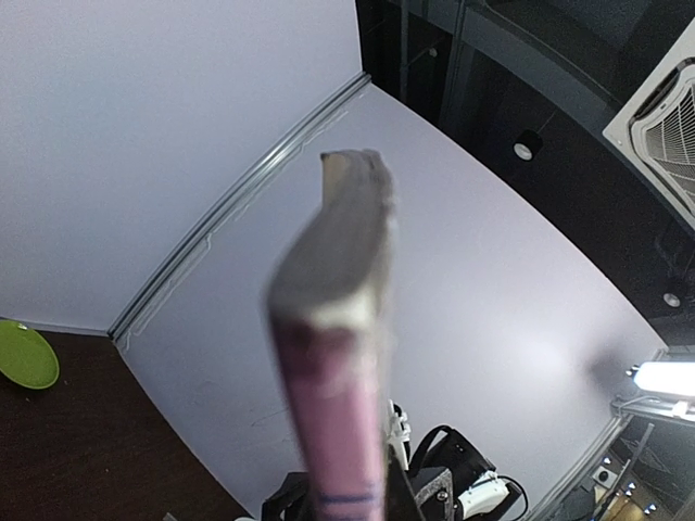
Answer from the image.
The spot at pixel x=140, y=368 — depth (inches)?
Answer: about 31.2 inches
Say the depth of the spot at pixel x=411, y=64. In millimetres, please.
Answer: about 2601 millimetres
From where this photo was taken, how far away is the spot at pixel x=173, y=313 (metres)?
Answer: about 0.816 metres
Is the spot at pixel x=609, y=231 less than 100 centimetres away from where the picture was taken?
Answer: no
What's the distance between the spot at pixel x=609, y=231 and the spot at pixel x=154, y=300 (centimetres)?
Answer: about 289.3 centimetres
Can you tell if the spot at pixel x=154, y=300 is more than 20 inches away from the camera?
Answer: yes
